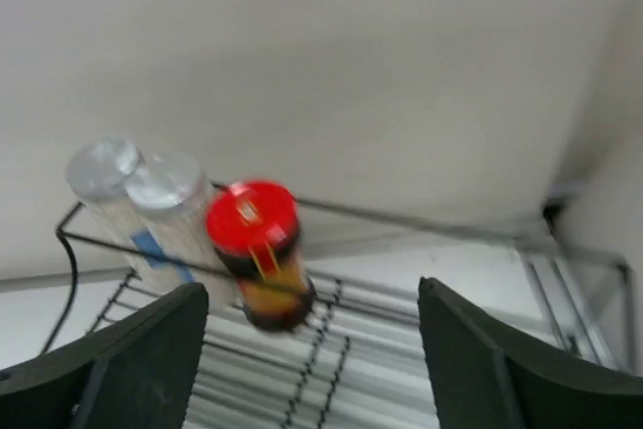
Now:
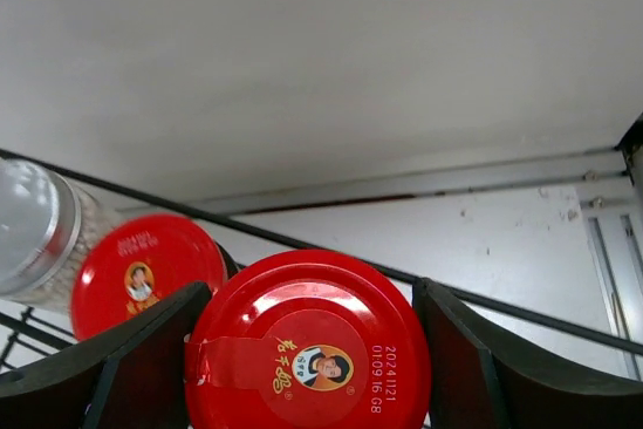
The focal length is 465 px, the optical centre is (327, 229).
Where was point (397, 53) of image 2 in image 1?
[382, 133]
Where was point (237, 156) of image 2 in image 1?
hidden
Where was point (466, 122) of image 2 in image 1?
[430, 190]
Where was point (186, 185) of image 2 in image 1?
hidden
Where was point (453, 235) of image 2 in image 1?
[426, 276]
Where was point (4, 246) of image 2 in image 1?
[170, 188]
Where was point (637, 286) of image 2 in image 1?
[567, 308]
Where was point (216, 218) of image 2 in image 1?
hidden
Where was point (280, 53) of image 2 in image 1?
[307, 130]
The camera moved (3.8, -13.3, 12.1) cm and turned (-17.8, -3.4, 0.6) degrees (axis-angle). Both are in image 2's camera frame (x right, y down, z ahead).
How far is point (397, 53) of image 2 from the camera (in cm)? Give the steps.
Same point in image 1: (382, 133)
Lens distortion: small
Without the rotation = (382, 133) rotated by (17.8, 3.4, -0.6) degrees = (417, -36)
Disparity in y = -36 - 53 = -89 px
Pixels from centre = -36 - 229 = -265 px
Depth = (focal length * move down - pixels from centre * move ahead) / disparity = (465 * (-13.3) - (-265) * 12.1) / (-89) = (-6184.5 - (-3206.5)) / (-89) = -2978 / (-89) = 33.5 cm
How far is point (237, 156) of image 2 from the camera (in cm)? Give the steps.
Same point in image 1: hidden, so can't triangulate
Depth by eye: about 45.4 cm
